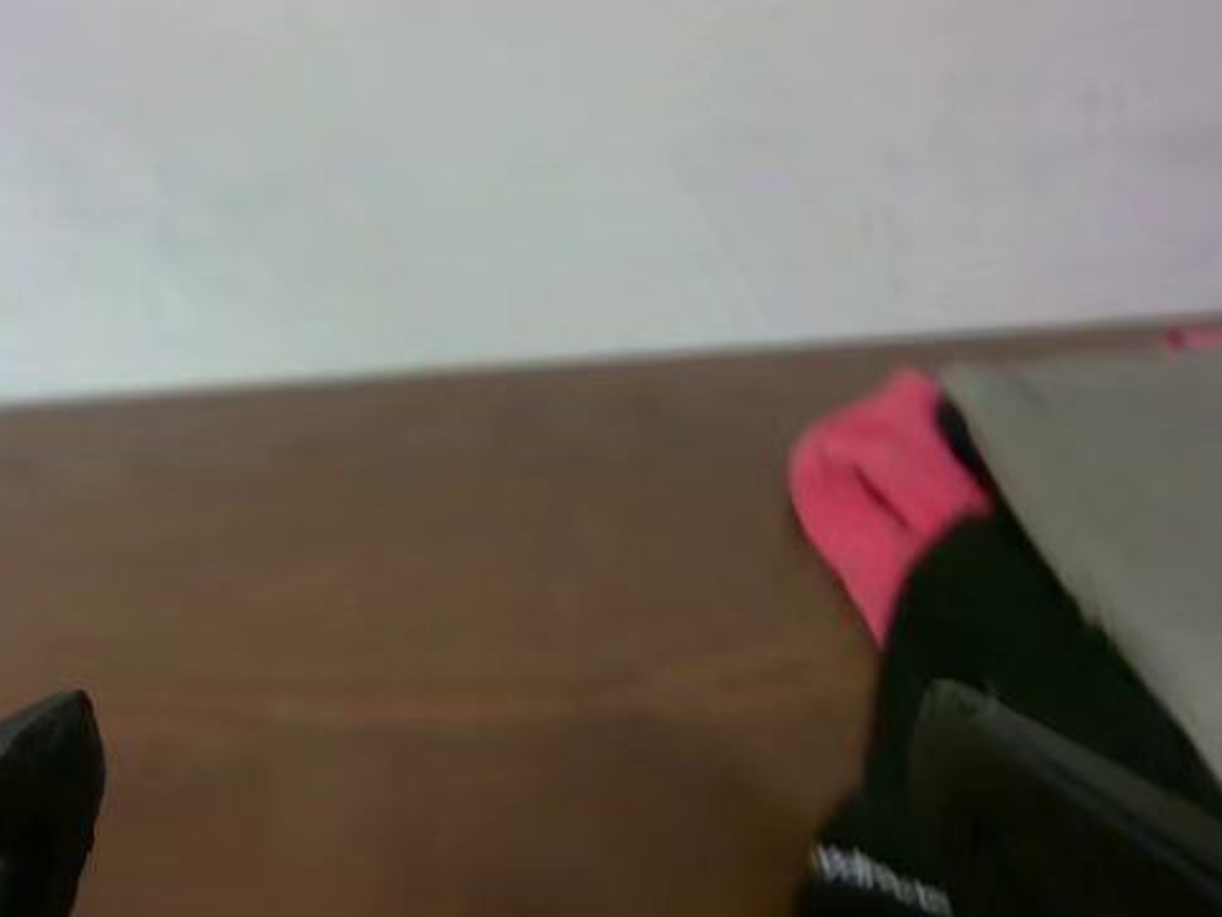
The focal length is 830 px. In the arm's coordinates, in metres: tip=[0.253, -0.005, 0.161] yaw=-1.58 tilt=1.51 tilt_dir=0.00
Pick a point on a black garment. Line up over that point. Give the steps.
Black garment: pixel (991, 632)
Going straight down, the gripper lands: below the image
Gap right in the image ≈ 0.183 m
Gap up in the image ≈ 0.195 m
Image right, in the arm's axes = (cos(yaw), sin(yaw)) = (cos(-1.58), sin(-1.58)) = (-0.009, -1.000)
Image up, in the arm's axes = (-sin(yaw), cos(yaw)) = (1.000, -0.009)
Move = gap right · image right + gap up · image up = 0.183 · (-0.009, -1.000) + 0.195 · (1.000, -0.009) = (0.193, -0.185) m
Target = tip + move = (0.253, -0.005) + (0.193, -0.185) = (0.446, -0.190) m
Distance to move = √(0.193² + (-0.185)²) = 0.267 m
Already lined up (within 0.02 m)? 0.267 ≥ 0.02, so no
